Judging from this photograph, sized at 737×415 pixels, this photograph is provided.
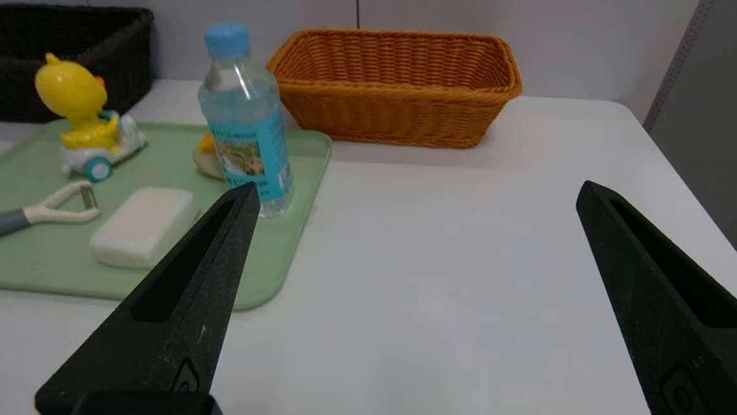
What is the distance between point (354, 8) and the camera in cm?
57.9

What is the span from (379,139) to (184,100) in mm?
309

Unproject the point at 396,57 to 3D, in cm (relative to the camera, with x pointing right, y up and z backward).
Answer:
(4.0, 21.3, -59.4)

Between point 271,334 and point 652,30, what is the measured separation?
616mm

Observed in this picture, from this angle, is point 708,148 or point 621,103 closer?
point 621,103

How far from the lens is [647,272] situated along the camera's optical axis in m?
0.083

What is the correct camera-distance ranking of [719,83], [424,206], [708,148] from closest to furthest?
[424,206]
[719,83]
[708,148]

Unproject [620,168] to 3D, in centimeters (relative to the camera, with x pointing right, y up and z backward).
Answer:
(29.4, 4.6, -47.6)

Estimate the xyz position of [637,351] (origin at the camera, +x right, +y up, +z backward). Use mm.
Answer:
(57, -30, -85)

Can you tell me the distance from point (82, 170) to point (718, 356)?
0.538 meters

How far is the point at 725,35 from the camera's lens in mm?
579

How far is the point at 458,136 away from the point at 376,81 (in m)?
0.183

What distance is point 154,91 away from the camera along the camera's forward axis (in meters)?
0.649

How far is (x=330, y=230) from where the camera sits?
1.315ft

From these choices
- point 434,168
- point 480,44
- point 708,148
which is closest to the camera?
point 434,168

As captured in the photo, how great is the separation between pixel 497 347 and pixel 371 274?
11.7 cm

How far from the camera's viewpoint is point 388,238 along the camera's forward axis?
39.1 cm

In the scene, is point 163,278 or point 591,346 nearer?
point 163,278

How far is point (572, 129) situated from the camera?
0.547 metres

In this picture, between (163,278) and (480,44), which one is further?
(480,44)

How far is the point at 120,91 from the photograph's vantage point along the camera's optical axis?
0.575 meters

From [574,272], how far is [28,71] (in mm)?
621

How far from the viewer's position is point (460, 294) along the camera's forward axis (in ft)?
1.109
